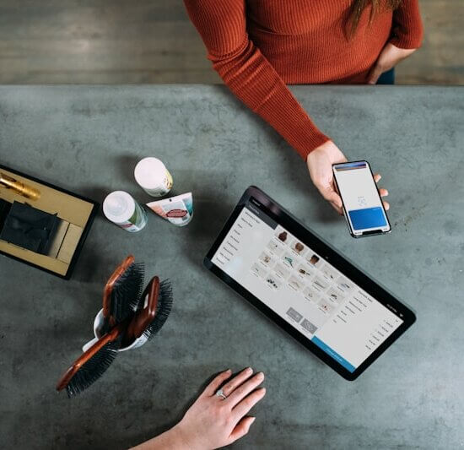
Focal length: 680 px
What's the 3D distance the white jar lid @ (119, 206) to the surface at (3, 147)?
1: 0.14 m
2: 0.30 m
2

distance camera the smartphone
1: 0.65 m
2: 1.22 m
2

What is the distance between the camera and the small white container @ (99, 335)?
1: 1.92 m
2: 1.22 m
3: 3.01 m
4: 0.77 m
2

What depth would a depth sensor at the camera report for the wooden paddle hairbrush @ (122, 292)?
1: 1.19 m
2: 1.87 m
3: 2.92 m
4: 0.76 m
1

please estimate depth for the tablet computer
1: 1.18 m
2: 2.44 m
1

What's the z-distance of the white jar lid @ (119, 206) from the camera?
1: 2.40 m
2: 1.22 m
2

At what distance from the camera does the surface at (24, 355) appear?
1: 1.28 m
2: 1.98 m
1

